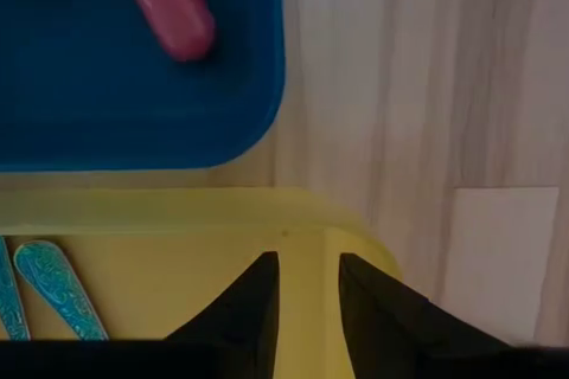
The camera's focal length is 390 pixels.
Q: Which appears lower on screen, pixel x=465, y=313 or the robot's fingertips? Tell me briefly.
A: Pixel x=465, y=313 is lower in the camera image.
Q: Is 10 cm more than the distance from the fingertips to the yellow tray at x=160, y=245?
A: yes
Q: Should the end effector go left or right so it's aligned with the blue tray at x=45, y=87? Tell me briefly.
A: Left, that's it.
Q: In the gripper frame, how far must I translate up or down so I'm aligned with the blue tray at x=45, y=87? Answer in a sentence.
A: Moving 4.9 cm up aligns it.
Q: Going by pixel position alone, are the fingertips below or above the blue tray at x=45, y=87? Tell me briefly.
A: The fingertips appear below the blue tray at x=45, y=87 in the shot.
